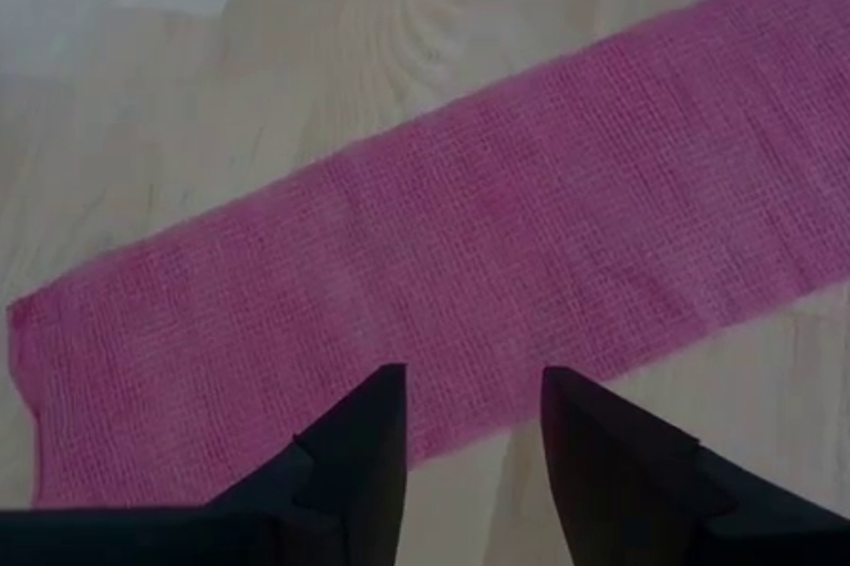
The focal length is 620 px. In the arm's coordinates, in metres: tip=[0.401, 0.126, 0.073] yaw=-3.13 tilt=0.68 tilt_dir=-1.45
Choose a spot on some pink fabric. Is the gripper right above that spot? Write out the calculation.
Pink fabric: at (688, 175)
Where the gripper would land: (473, 425)
Error right in the image: about 0.068 m
Error up in the image: about 0.074 m
Image right, in the arm's axes = (cos(yaw), sin(yaw)) = (cos(-3.13), sin(-3.13)) = (-1.000, -0.012)
Image up, in the arm's axes = (-sin(yaw), cos(yaw)) = (0.012, -1.000)
Move = error right * image right + error up * image up = 0.068 * (-1.000, -0.012) + 0.074 * (0.012, -1.000) = (-0.067, -0.075) m
New position = tip + move = (0.401, 0.126) + (-0.067, -0.075) = (0.334, 0.051) m
Distance to move = sqrt((-0.067)^2 + (-0.075)^2) = 0.101 m
Lined up (within 0.02 m)? 0.101 >= 0.02, so no
